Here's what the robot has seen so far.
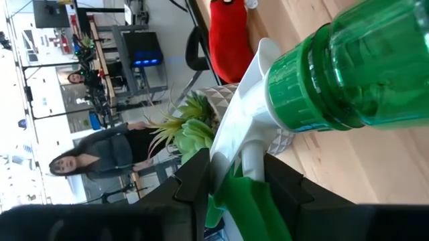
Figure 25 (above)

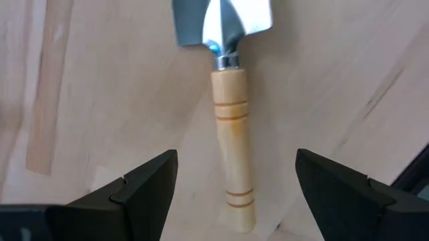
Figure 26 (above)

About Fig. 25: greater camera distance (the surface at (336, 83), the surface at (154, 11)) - The surface at (154, 11).
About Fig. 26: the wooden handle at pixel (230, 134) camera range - 0.11m.
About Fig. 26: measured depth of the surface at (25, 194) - 0.15m.
